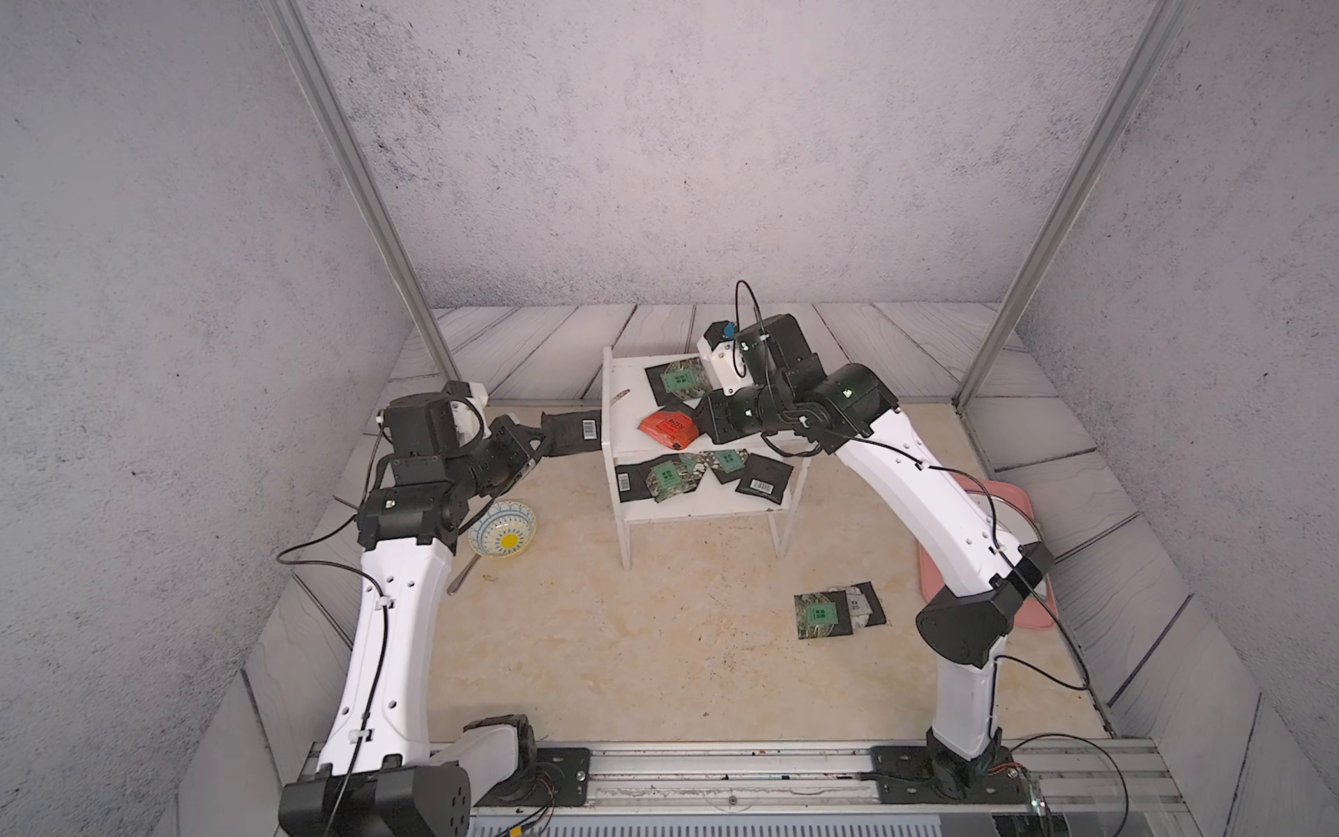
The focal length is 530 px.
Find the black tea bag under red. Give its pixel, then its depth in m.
(568, 432), 0.729 m
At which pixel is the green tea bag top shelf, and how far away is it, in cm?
(687, 381), 79.6 cm
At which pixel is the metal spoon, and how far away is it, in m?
(458, 580), 0.947 m
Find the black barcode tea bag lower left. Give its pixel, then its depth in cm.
(630, 480), 89.2 cm
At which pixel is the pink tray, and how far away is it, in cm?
(1011, 503), 101.7 cm
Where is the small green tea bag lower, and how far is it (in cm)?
(728, 465), 91.1 cm
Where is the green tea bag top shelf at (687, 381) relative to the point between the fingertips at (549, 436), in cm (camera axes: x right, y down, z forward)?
19.0, -8.3, 6.9
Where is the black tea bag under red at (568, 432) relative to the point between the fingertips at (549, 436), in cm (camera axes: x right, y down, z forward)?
2.5, -0.5, 0.2
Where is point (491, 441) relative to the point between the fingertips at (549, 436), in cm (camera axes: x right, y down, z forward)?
-4.4, 0.7, -9.9
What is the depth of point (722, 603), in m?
0.92
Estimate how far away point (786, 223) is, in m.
0.96
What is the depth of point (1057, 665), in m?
0.86
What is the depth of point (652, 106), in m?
0.81
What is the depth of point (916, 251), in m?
1.00
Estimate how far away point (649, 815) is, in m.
0.72
